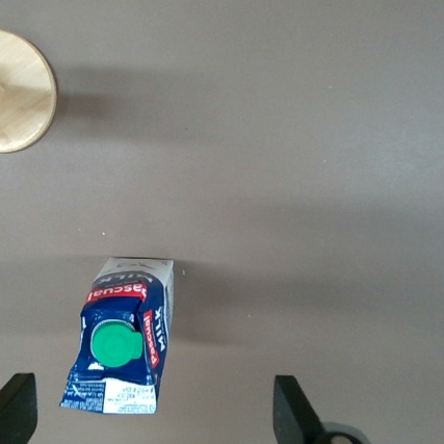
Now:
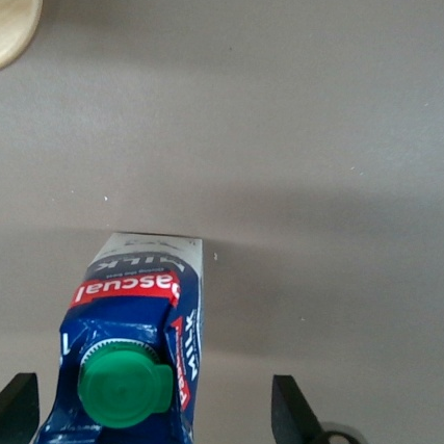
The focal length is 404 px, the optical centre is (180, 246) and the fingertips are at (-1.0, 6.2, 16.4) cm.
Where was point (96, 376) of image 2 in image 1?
[100, 339]
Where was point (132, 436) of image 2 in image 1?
[121, 372]
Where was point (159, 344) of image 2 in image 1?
[134, 322]
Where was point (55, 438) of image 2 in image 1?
[79, 375]
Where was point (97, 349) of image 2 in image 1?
[100, 325]
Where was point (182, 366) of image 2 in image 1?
[153, 341]
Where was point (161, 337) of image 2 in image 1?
[135, 318]
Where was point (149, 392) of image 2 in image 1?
[129, 346]
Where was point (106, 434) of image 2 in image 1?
[107, 372]
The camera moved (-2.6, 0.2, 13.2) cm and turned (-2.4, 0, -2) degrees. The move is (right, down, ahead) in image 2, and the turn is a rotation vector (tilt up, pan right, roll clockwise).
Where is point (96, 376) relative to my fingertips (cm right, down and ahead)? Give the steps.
Match in image 1: (100, 339)
Lens distortion: small
Corrected for the turn = (100, 339) rotated by (2.4, 0, 2) degrees = (98, 319)
Disparity in y = 319 - 376 = -57 px
Pixels from centre = 319 - 246 = 73 px
Depth = (focal length * move down - pixels from centre * move ahead) / disparity = (404 * 0.2 - 73 * 13.2) / (-57) = (80.8 - 963.6) / (-57) = -882.8 / (-57) = 15.5 cm
Right of the camera = (x - centre x) * depth / focal length = (96 - 180) * 15.5 / 404 = -3.2 cm
Down from the camera = (y - centre y) * depth / focal length = (376 - 246) * 15.5 / 404 = 5.0 cm
Offset = (right, down, depth) - fingertips = (-3.2, 5.0, 15.5) - (-1.0, 6.2, 16.4) = (-2.2, -1.2, -0.9) cm
Between the fingers? maybe
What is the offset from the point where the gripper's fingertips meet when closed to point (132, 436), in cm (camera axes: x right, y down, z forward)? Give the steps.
Match in image 1: (121, 372)
Lens distortion: small
Corrected for the turn = (121, 372) rotated by (2.4, 0, 2) degrees = (118, 352)
Disparity in y = 352 - 436 = -84 px
Pixels from centre = 352 - 246 = 106 px
Depth = (focal length * move down - pixels from centre * move ahead) / disparity = (404 * 0.2 - 106 * 13.2) / (-84) = (80.8 - 1399.2) / (-84) = -1318.4 / (-84) = 15.7 cm
Right of the camera = (x - centre x) * depth / focal length = (132 - 180) * 15.7 / 404 = -1.9 cm
Down from the camera = (y - centre y) * depth / focal length = (436 - 246) * 15.7 / 404 = 7.4 cm
Offset = (right, down, depth) - fingertips = (-1.9, 7.4, 15.7) - (-1.0, 6.2, 16.4) = (-0.9, 1.2, -0.7) cm
Between the fingers? maybe
